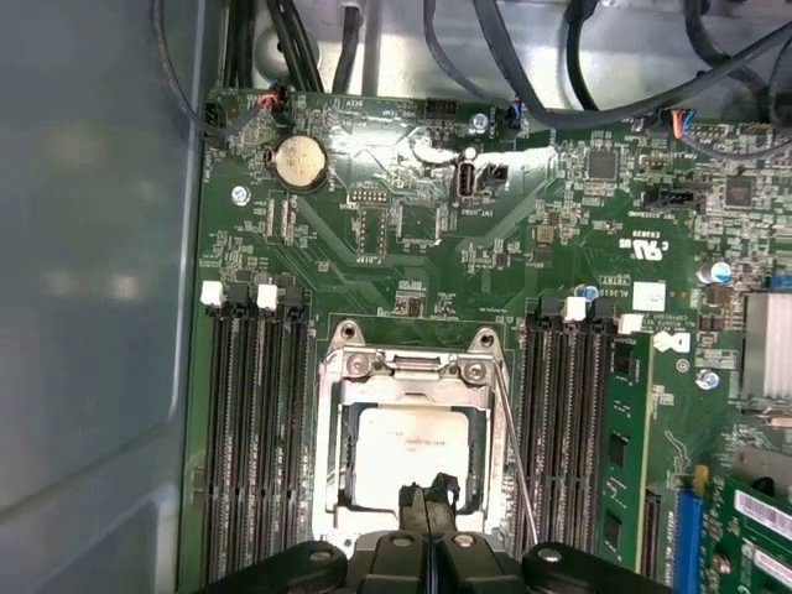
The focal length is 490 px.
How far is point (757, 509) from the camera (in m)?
0.16
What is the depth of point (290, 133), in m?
0.20
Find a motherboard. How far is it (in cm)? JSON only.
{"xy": [416, 265], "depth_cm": 20.0}
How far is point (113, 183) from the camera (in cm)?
14.0
